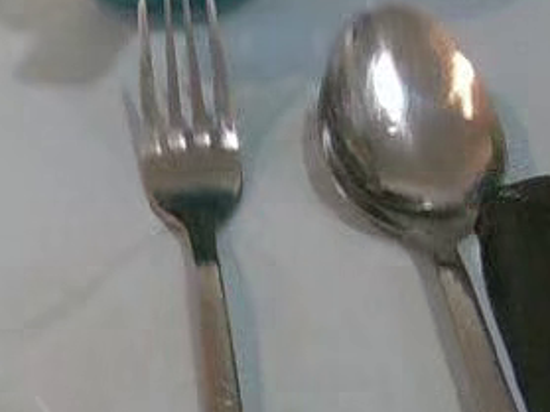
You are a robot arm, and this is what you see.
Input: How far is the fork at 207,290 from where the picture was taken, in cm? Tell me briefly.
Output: Its depth is about 15.9 centimetres.
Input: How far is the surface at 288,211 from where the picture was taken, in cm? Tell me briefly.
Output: Its depth is about 17.8 centimetres.
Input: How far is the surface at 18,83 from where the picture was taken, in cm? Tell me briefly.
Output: Its depth is about 22.4 centimetres.
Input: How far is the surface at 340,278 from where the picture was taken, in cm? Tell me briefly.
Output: Its depth is about 16.3 centimetres.
